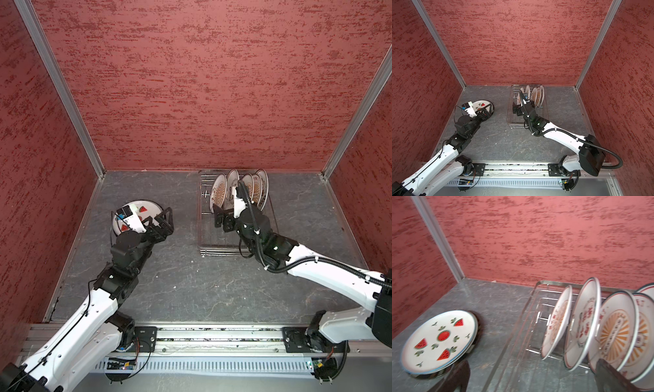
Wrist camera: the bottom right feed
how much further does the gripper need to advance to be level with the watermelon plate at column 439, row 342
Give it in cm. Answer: 23.6 centimeters.
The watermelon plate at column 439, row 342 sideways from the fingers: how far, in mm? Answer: Left by 281 millimeters.
